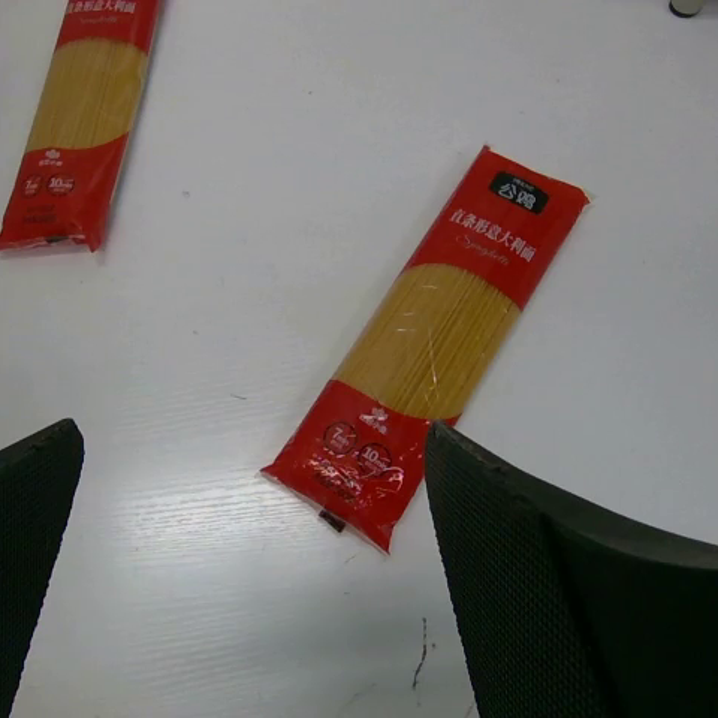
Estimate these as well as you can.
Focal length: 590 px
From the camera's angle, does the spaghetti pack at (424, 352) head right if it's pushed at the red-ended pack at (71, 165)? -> no
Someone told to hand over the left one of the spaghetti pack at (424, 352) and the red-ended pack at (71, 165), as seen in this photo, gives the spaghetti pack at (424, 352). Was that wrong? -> yes
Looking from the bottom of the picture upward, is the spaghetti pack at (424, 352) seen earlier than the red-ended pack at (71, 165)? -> yes
